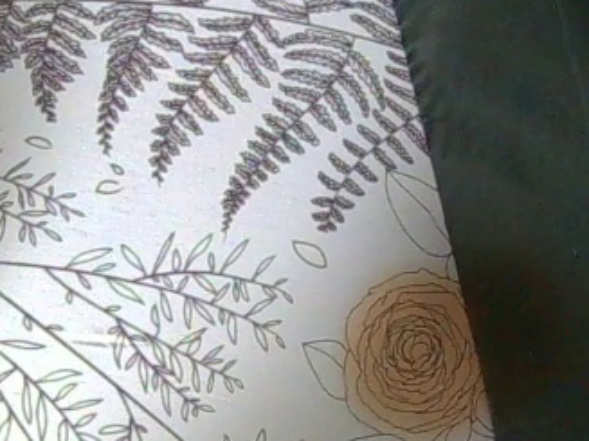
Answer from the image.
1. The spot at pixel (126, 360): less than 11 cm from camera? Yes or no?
No
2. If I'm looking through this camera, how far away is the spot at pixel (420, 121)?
Around 17.5 cm
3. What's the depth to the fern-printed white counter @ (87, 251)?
Around 15.8 cm
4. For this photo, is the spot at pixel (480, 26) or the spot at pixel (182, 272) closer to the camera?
The spot at pixel (480, 26)
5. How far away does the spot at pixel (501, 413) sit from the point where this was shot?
Around 16.1 cm
